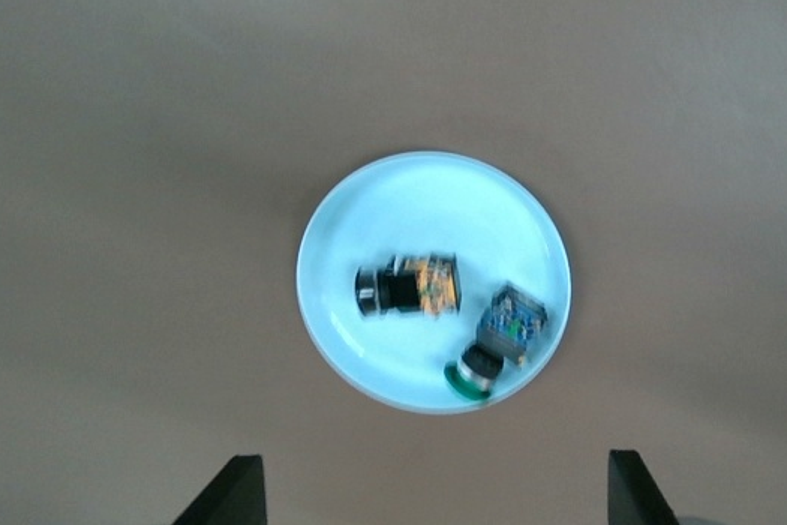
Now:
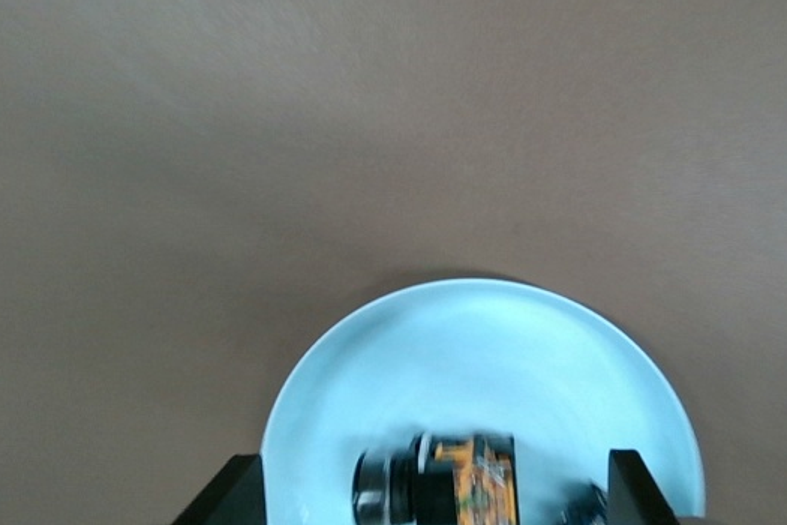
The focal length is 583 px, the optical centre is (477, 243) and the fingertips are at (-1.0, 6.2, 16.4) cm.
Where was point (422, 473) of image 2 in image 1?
[397, 276]
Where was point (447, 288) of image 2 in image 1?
[407, 159]
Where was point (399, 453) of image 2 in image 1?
[382, 265]
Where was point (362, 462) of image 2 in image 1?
[359, 272]
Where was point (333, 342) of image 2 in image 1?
[335, 199]
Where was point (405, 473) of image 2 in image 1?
[386, 276]
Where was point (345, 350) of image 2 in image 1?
[344, 203]
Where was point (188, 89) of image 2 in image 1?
[222, 34]
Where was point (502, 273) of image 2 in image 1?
[443, 148]
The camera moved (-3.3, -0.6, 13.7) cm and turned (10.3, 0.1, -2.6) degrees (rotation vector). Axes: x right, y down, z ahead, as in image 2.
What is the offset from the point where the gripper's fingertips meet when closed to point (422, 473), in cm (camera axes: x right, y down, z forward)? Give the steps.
Match in image 1: (397, 276)
Lens distortion: small
Corrected for the turn = (397, 276) rotated by (-10.3, -0.1, 2.6) degrees = (390, 380)
Shift in y = 380 − 473 = -93 px
Pixels from centre = 380 − 243 = 137 px
Depth = (focal length × move down − pixels from centre × move ahead) ÷ shift = (583 × (-0.6) − 137 × 13.7) ÷ (-93) = (-349.8 − 1876.9) ÷ (-93) = -2226.7 ÷ (-93) = 23.9 cm
Right of the camera = (x − centre x) × depth ÷ focal length = (422 − 477) × 23.9 ÷ 583 = -2.3 cm
Down from the camera = (y − centre y) × depth ÷ focal length = (473 − 243) × 23.9 ÷ 583 = 9.4 cm
From the fingertips = (right, down, depth) − fingertips = (-2.3, 9.4, 23.9) − (-1.0, 6.2, 16.4) = (-1.3, 3.2, 7.5) cm
Would closing now pinch that exact spot? no
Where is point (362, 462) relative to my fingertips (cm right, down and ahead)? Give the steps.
Match in image 1: (359, 272)
Lens distortion: small
Corrected for the turn = (359, 272) rotated by (-10.3, -0.1, 2.6) degrees = (351, 374)
Shift in y = 374 − 462 = -88 px
Pixels from centre = 374 − 243 = 131 px
Depth = (focal length × move down − pixels from centre × move ahead) ÷ shift = (583 × (-0.6) − 131 × 13.7) ÷ (-88) = (-349.8 − 1794.7) ÷ (-88) = -2144.5 ÷ (-88) = 24.4 cm
Right of the camera = (x − centre x) × depth ÷ focal length = (362 − 477) × 24.4 ÷ 583 = -4.8 cm
Down from the camera = (y − centre y) × depth ÷ focal length = (462 − 243) × 24.4 ÷ 583 = 9.2 cm
From the fingertips = (right, down, depth) − fingertips = (-4.8, 9.2, 24.4) − (-1.0, 6.2, 16.4) = (-3.8, 3.0, 8.0) cm
Would closing now pinch that exact spot? no
